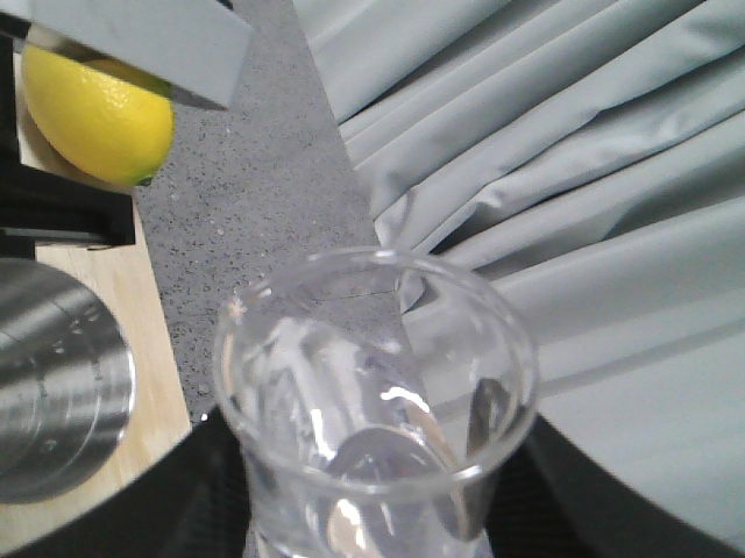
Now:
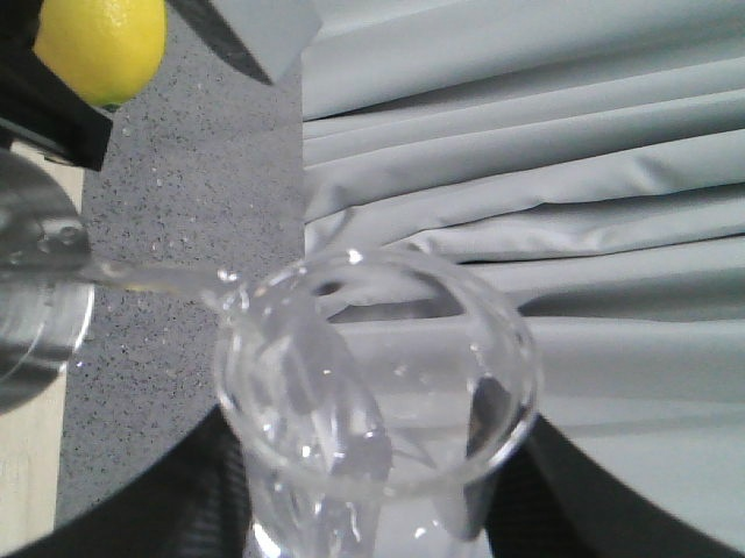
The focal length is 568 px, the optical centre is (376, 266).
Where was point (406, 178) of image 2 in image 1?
[453, 140]
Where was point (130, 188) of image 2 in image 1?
[197, 246]
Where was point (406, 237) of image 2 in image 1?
[472, 198]
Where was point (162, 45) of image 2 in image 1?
[167, 108]
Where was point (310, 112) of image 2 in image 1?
[341, 113]
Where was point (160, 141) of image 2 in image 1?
[208, 194]
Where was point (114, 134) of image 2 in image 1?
[163, 203]
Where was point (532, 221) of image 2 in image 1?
[596, 134]
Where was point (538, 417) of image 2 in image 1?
on the gripper
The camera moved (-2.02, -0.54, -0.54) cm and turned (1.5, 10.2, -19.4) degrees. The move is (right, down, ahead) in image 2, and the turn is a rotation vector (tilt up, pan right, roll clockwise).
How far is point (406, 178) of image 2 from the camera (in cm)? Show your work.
Match in image 1: (453, 140)
Lens distortion: small
Corrected for the turn = (453, 140) rotated by (-1.5, -10.2, 19.4) degrees = (387, 172)
Parallax in x = 387 − 406 = -19 px
Pixels from centre = 387 − 376 = 11 px
Depth = (focal length × move right − pixels from centre × move ahead) / parallax = (568 × (-2.02) − 11 × (-0.54)) / (-19) = (-1147.36 − (-5.94)) / (-19) = -1141.42 / (-19) = 60.1 cm
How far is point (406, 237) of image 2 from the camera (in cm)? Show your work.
Match in image 1: (472, 198)
Lens distortion: small
Corrected for the turn = (472, 198) rotated by (-1.5, -10.2, 19.4) degrees = (386, 232)
Parallax in x = 386 − 406 = -20 px
Pixels from centre = 386 − 376 = 10 px
Depth = (focal length × move right − pixels from centre × move ahead) / parallax = (568 × (-2.02) − 10 × (-0.54)) / (-20) = (-1147.36 − (-5.4)) / (-20) = -1141.96 / (-20) = 57.1 cm
